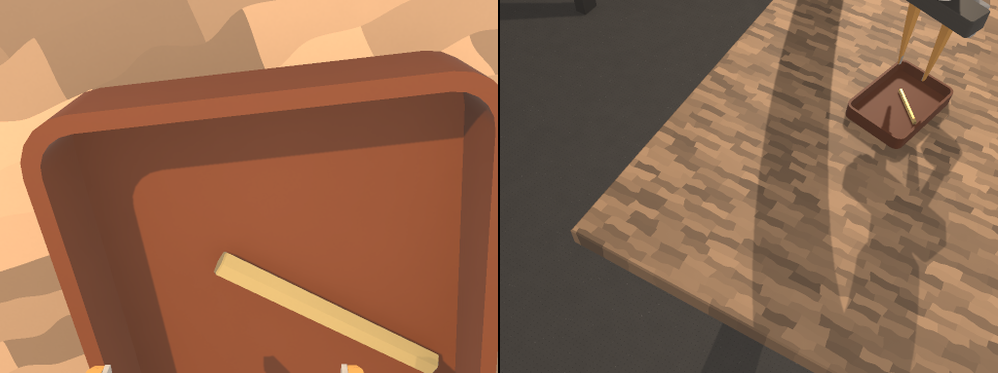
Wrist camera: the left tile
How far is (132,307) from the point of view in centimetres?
14.0

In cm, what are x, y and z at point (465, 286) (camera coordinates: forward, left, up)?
(12.6, -5.4, -2.5)

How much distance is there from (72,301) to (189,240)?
30mm

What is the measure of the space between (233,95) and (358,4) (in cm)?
3.5

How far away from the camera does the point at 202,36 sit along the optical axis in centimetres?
11.2

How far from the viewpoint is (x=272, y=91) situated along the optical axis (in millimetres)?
95

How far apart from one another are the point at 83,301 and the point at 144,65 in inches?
2.12

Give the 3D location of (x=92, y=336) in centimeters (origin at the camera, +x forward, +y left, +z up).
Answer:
(12.1, 3.6, -3.4)

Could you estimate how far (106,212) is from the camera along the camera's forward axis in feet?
0.42

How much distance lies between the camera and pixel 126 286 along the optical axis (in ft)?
0.45

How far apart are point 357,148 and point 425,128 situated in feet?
0.05

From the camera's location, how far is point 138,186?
125 millimetres

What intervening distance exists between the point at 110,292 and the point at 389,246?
0.234 feet

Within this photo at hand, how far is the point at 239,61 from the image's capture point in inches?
4.49

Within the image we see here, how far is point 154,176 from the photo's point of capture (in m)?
0.12

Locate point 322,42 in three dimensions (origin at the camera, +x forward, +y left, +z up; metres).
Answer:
(0.111, -0.016, 0.031)

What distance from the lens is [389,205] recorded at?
0.12m

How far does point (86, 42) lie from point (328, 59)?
5.2 centimetres
